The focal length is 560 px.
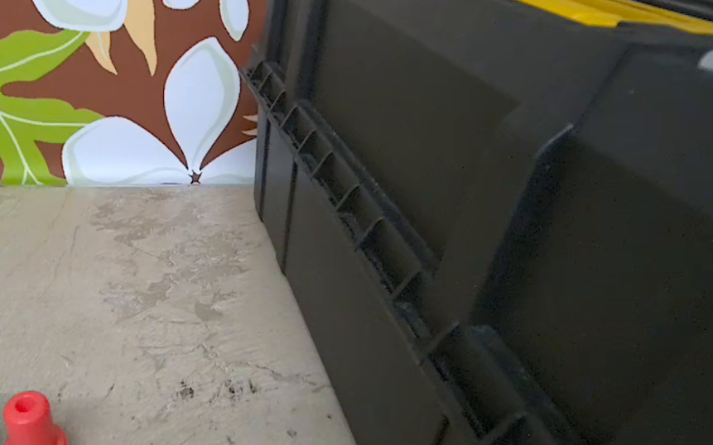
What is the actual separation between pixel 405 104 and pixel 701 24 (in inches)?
3.78

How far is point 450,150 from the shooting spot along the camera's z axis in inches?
7.60

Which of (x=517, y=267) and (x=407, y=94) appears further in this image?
(x=407, y=94)

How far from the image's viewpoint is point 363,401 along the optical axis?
25.1cm

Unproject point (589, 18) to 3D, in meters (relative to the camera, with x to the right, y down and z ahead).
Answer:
(0.066, -0.056, 0.196)

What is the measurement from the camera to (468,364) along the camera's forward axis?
0.535 ft

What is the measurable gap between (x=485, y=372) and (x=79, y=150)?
1.359 feet

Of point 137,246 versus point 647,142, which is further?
point 137,246

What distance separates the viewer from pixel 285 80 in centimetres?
34.6

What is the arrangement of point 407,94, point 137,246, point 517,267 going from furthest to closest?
point 137,246
point 407,94
point 517,267

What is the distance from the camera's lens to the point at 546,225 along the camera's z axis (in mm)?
154

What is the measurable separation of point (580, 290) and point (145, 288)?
26.3cm

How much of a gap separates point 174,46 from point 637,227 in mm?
403

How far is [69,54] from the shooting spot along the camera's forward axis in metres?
0.419

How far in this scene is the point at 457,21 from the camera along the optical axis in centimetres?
20.8

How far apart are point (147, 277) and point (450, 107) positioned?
0.228 m

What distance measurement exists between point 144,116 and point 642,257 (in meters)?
0.421

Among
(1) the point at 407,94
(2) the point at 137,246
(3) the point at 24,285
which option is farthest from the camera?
(2) the point at 137,246

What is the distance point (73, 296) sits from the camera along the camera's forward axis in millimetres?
307

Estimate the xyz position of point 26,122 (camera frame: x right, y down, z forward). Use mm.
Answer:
(-273, -79, 426)

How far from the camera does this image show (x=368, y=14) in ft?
0.834

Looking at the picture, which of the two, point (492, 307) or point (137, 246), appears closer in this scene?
point (492, 307)

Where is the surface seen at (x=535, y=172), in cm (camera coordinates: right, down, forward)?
(4.1, -1.0, 15.0)
